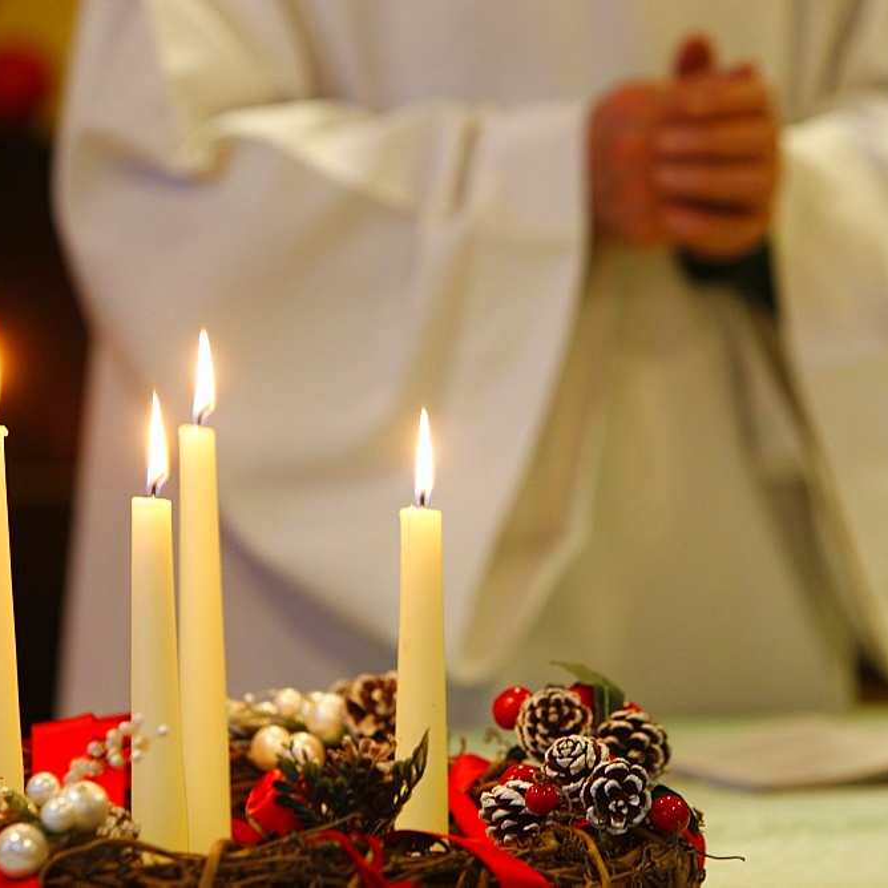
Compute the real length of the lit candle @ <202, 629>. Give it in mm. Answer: 250 mm
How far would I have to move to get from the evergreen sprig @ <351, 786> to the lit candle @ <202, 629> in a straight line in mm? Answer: 118 mm
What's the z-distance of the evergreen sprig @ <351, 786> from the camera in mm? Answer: 1127 mm
